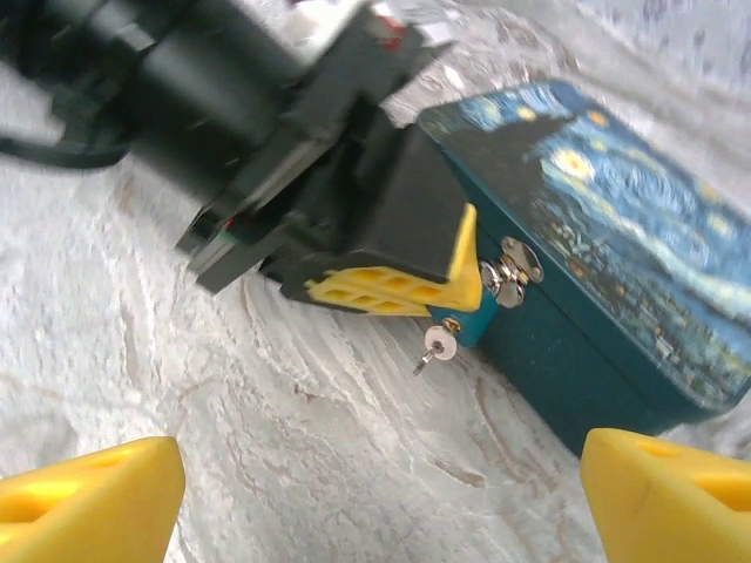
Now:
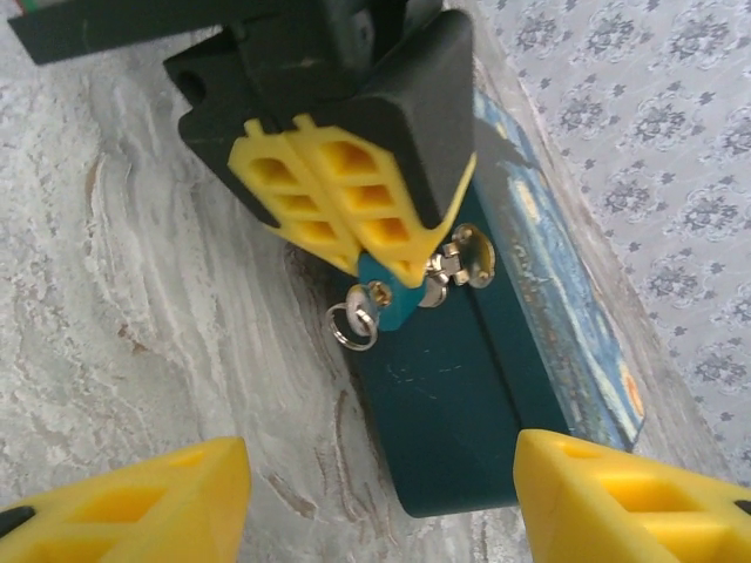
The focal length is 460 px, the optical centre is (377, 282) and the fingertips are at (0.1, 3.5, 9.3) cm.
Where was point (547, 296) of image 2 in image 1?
[611, 252]
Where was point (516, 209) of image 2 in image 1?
[556, 188]
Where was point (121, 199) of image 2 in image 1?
[265, 301]
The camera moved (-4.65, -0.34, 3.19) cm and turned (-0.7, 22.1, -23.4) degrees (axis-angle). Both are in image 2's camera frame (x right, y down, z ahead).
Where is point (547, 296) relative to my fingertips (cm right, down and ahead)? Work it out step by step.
In image 1: (611, 252)
Lens distortion: small
Without the rotation = (611, 252) rotated by (0.7, -22.1, 23.4) degrees = (415, 302)
Shift in x = 415 - 547 = -132 px
Pixels from centre = 415 - 377 = 38 px
Depth = (focal length * move right - pixels from centre * move ahead) / shift = (460 * (-4.65) - 38 * 3.19) / (-132) = (-2139 - 121.22) / (-132) = -2260.22 / (-132) = 17.1 cm
Right of the camera = (x - centre x) * depth / focal length = (547 - 377) * 17.1 / 460 = 6.3 cm
Down from the camera = (y - centre y) * depth / focal length = (296 - 282) * 17.1 / 460 = 0.5 cm
From the fingertips = (right, down, depth) - fingertips = (6.3, 0.5, 17.1) - (0.1, 3.5, 9.3) = (6.2, -3.0, 7.8) cm
Between the fingers? no
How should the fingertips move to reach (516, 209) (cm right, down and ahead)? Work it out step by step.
In image 1: (556, 188)
Lens distortion: small
Without the rotation = (556, 188) rotated by (0.7, -22.1, 23.4) degrees = (396, 228)
Shift in x = 396 - 516 = -120 px
Pixels from centre = 396 - 377 = 19 px
Depth = (focal length * move right - pixels from centre * move ahead) / shift = (460 * (-4.65) - 19 * 3.19) / (-120) = (-2139 - 60.61) / (-120) = -2199.61 / (-120) = 18.3 cm
Right of the camera = (x - centre x) * depth / focal length = (516 - 377) * 18.3 / 460 = 5.5 cm
Down from the camera = (y - centre y) * depth / focal length = (209 - 282) * 18.3 / 460 = -2.9 cm
From the fingertips = (right, down, depth) - fingertips = (5.5, -2.9, 18.3) - (0.1, 3.5, 9.3) = (5.4, -6.4, 9.0) cm
Between the fingers? no
